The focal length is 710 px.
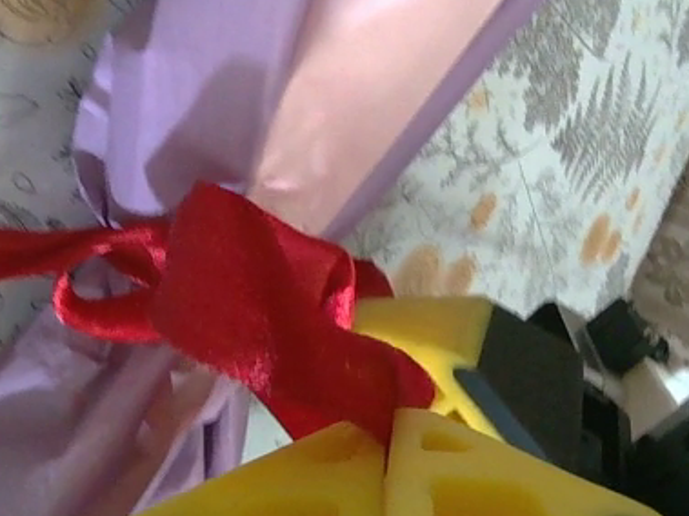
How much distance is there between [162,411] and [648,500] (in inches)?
4.44

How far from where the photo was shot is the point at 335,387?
9.0 centimetres

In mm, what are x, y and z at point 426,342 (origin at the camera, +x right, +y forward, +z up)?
(19, 167, -19)

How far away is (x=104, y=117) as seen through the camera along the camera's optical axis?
165mm

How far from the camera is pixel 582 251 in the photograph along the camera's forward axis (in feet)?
1.614

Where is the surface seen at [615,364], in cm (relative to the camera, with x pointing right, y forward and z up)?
(9.1, 23.9, -3.5)

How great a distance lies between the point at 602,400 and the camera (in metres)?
0.199

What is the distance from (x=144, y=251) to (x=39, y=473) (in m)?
0.054

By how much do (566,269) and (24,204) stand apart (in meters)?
0.381

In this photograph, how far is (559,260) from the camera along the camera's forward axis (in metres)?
0.468

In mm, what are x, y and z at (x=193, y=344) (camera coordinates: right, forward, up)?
(-20, 99, -12)

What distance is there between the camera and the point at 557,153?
0.399 m

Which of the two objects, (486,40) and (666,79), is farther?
(666,79)

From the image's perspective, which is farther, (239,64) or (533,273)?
(533,273)

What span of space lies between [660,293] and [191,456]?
58.6 centimetres

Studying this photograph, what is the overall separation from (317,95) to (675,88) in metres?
0.437

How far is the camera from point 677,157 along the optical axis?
0.569m

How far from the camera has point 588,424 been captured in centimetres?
19.6

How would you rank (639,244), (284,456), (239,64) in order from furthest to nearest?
(639,244) → (239,64) → (284,456)

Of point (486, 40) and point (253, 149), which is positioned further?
point (486, 40)

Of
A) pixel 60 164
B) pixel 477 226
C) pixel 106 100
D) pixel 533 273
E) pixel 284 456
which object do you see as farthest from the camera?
pixel 533 273

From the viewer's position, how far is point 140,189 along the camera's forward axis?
0.158m
